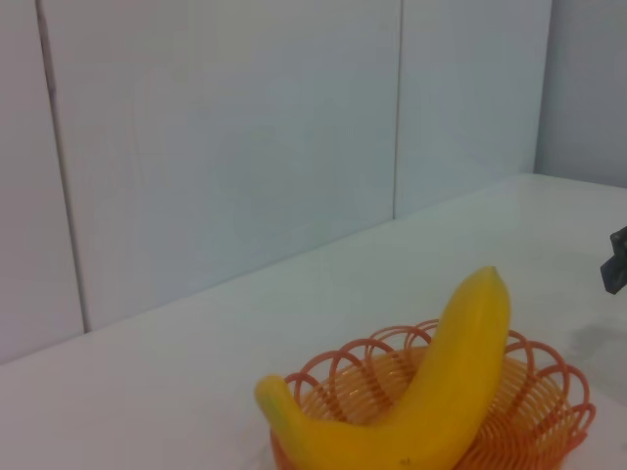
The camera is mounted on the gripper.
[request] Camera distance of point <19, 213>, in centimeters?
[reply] ~39.4 cm
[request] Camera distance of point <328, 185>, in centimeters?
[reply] ~60.4 cm
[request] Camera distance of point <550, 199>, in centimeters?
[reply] ~78.7 cm
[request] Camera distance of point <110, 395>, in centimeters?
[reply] ~38.0 cm
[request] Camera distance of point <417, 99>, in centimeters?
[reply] ~67.3 cm
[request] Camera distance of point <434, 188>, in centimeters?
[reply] ~74.9 cm
